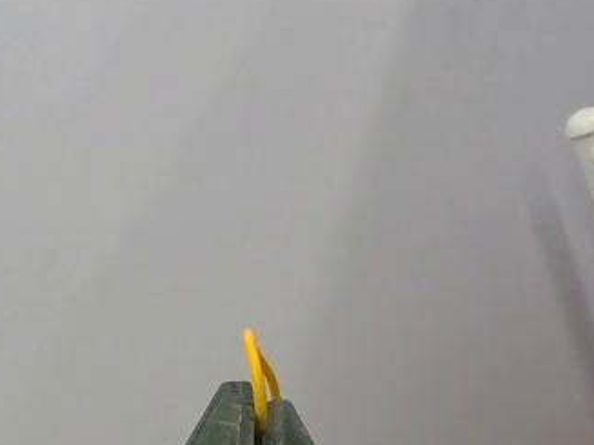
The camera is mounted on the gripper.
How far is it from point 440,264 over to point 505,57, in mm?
166 millimeters
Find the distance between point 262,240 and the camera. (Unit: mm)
540 millimeters
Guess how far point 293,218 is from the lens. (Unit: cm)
55.0 centimeters
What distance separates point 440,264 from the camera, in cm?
59.8 centimeters
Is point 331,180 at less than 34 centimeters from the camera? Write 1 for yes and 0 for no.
0
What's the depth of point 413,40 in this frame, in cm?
58.9 centimeters
